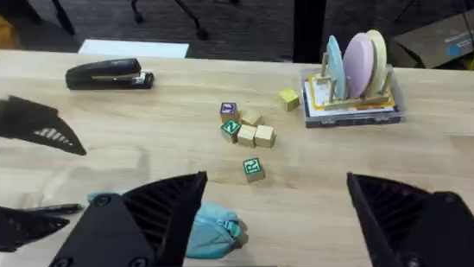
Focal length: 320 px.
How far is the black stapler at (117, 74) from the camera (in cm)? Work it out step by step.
Real size ≈ 17.8 cm
Edges: (66, 74), (152, 74)
Apparent size = 152 - 66 = 86 px
Distance = focal length · real size / apparent size = 320 · 17.8 / 86 = 66.2 cm
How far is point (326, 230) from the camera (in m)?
0.52
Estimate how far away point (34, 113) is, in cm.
38.7
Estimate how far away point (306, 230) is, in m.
0.52
